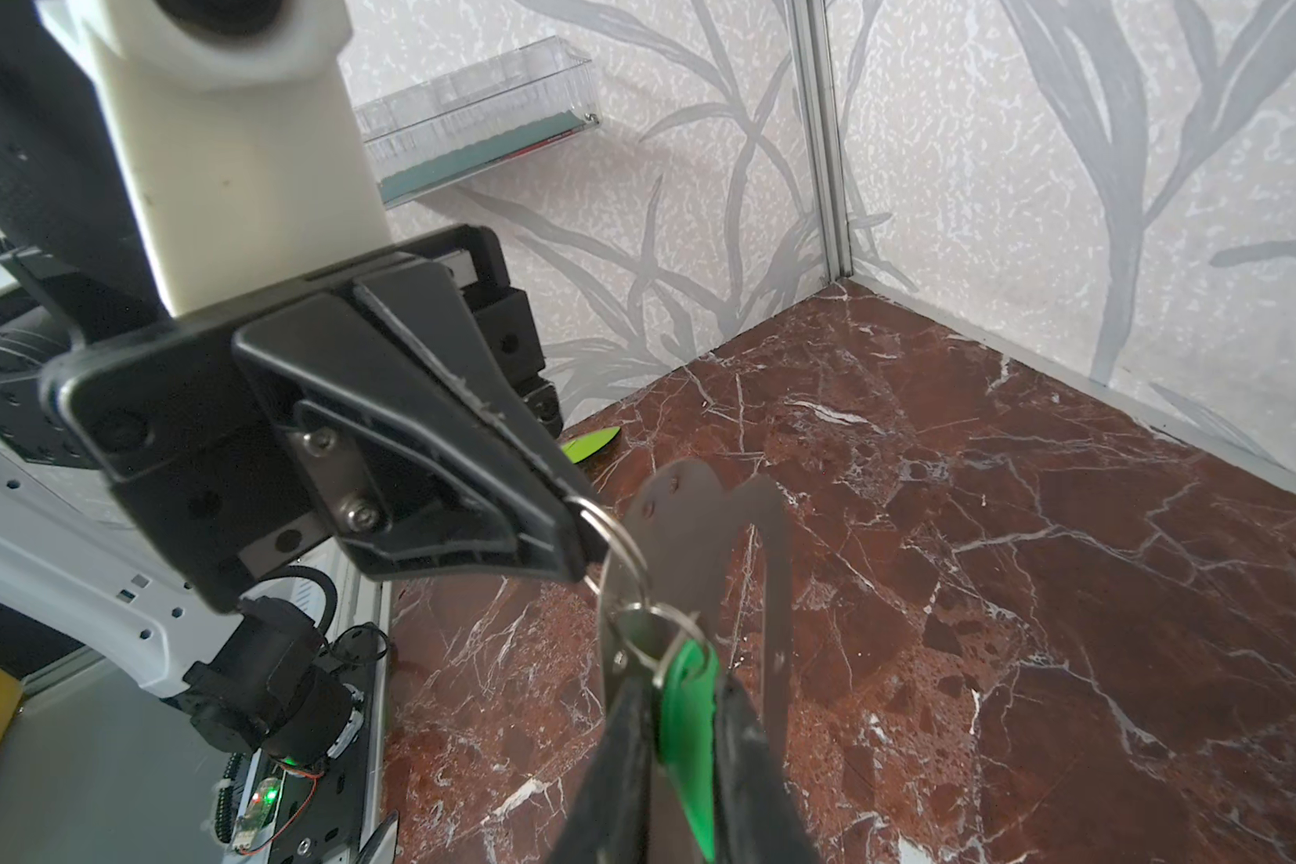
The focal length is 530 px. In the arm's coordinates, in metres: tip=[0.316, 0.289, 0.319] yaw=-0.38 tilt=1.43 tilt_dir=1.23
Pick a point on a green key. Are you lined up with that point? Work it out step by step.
Green key: pixel (686, 715)
Spot straight below the gripper: (668, 700)
Gap right in the image: about 0.005 m
Gap up in the image: about -0.007 m
Image right, in the arm's axes = (cos(yaw), sin(yaw)) = (cos(-0.38), sin(-0.38)) = (0.929, -0.371)
Image up, in the arm's axes = (-sin(yaw), cos(yaw)) = (0.371, 0.929)
Move = gap right * image right + gap up * image up = 0.005 * (0.929, -0.371) + (-0.007) * (0.371, 0.929) = (0.002, -0.008) m
Goal = tip + move = (0.316, 0.289) + (0.002, -0.008) = (0.318, 0.281) m
Distance to move = sqrt(0.002^2 + (-0.008)^2) = 0.008 m
Lined up (within 0.02 m)? 0.008 < 0.02, so yes
